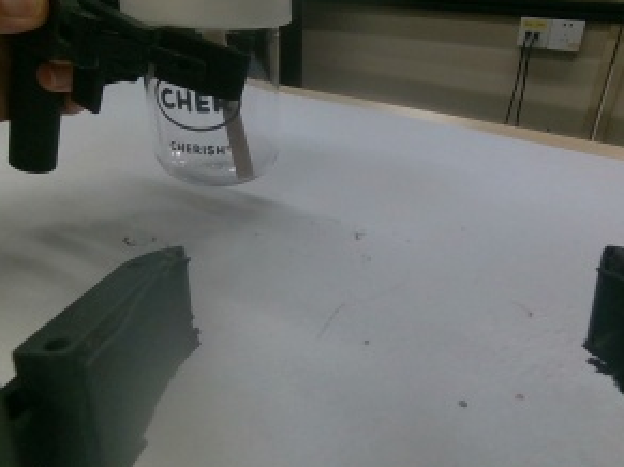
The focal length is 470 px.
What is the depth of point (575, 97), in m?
1.374
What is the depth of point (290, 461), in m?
0.149
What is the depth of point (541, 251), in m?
0.256
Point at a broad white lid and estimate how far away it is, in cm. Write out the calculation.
Position in the image: (200, 5)
Opposite edges: (121, 5), (290, 5)
Apparent size = 290 − 121 = 169 px
Physical size ≈ 8.1 cm
Distance = focal length × physical size / apparent size = 470 × 8.1 / 169 = 22.5 cm
